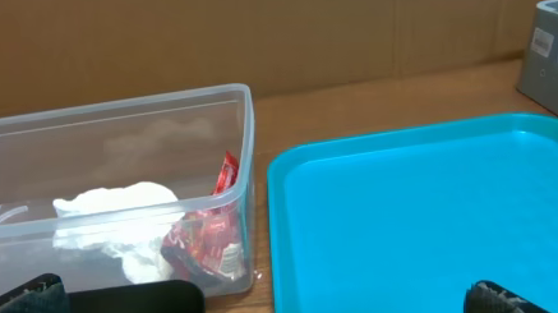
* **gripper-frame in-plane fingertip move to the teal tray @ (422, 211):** 13 centimetres right and 13 centimetres down
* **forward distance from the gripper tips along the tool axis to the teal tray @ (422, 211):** 22 centimetres
